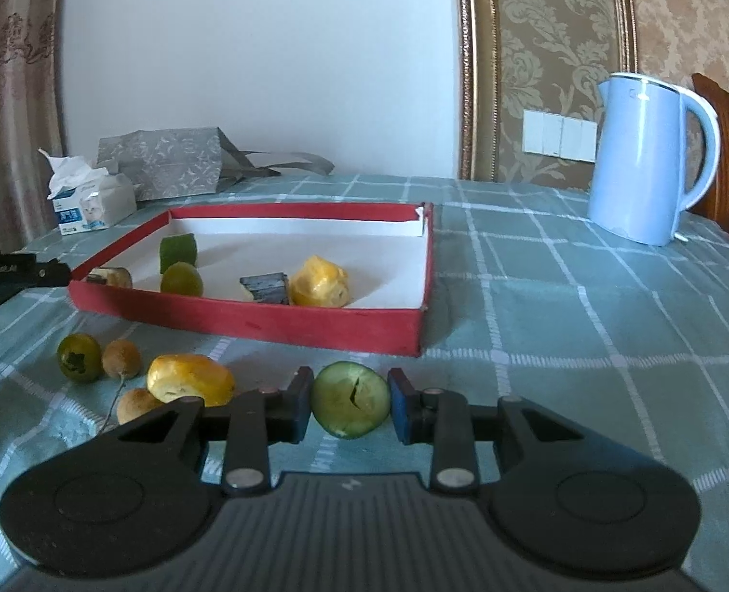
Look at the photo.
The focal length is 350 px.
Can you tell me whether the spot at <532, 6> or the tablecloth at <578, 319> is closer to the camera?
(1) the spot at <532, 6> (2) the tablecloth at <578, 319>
2
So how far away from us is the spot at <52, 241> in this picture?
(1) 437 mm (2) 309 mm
1
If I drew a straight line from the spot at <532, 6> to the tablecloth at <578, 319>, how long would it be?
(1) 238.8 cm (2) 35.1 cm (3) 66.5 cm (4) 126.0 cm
3
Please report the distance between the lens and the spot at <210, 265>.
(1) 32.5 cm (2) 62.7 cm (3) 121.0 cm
1
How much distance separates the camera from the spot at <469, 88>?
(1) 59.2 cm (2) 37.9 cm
1
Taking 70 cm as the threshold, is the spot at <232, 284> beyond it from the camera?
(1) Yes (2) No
2
